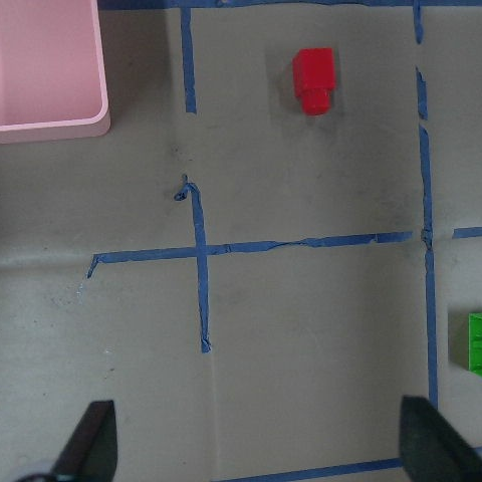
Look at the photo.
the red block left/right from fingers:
7.3 centimeters right
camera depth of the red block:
43.2 centimeters
